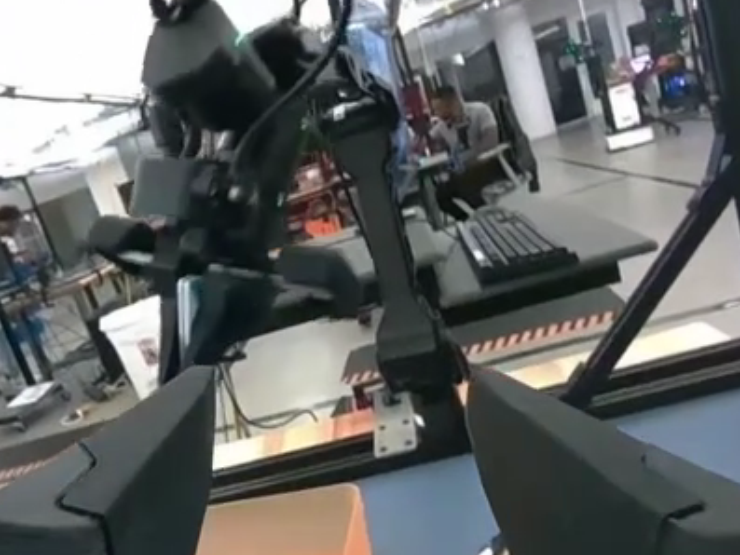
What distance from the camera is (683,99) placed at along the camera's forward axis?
17.983ft

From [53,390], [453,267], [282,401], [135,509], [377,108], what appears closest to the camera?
[135,509]

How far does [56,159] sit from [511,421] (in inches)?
229.33

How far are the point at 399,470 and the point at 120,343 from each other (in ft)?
11.224

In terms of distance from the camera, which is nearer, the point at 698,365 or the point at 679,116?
the point at 698,365

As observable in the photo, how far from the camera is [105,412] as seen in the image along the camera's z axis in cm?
379.2

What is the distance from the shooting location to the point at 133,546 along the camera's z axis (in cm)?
6.2

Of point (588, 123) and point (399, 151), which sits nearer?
point (399, 151)

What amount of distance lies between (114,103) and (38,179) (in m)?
0.957

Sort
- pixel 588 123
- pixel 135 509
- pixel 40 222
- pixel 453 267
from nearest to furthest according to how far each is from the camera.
pixel 135 509 < pixel 453 267 < pixel 40 222 < pixel 588 123

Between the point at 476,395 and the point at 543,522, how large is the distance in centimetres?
2.5

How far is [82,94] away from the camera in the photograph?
4.867 m

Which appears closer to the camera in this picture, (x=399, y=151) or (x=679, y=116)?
(x=399, y=151)

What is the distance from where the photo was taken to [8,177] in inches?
191.77

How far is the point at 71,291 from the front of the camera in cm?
465.1

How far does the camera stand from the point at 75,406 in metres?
4.091

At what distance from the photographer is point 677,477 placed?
71 millimetres

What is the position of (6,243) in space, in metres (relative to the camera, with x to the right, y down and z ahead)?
(-2.725, -0.262, 4.206)

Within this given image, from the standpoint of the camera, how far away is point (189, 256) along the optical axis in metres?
0.354

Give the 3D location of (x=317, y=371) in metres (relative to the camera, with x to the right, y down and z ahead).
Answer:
(-0.313, 0.549, 3.511)

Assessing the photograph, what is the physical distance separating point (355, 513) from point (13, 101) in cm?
529.8

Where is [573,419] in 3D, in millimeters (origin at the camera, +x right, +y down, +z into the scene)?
(27, 20, 87)

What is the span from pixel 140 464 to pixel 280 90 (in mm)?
358
